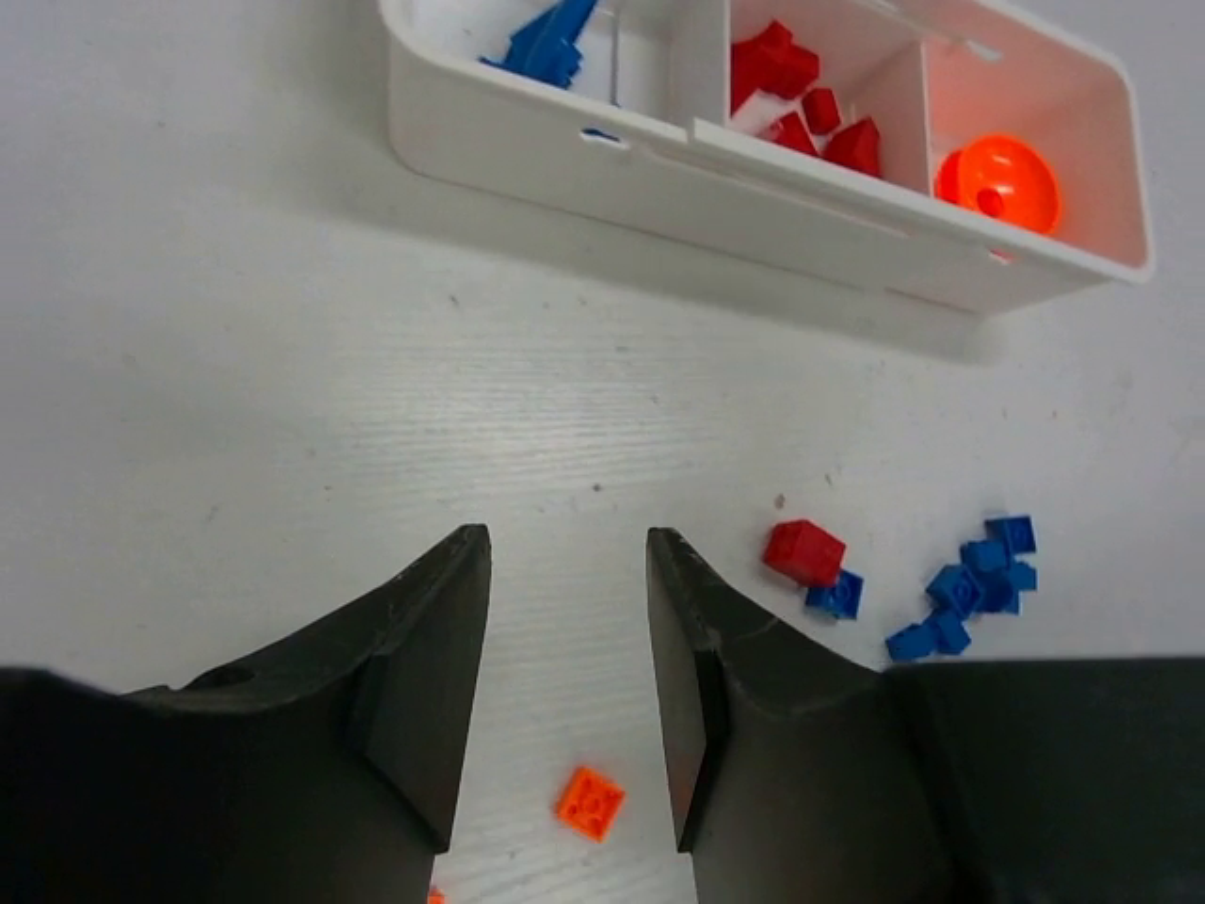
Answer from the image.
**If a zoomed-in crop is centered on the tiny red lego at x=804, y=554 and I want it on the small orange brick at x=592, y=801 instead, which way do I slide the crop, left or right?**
Left.

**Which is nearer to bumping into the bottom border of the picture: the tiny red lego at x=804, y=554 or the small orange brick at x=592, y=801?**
The small orange brick.

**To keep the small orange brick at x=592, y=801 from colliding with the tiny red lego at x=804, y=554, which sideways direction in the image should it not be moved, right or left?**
Right.

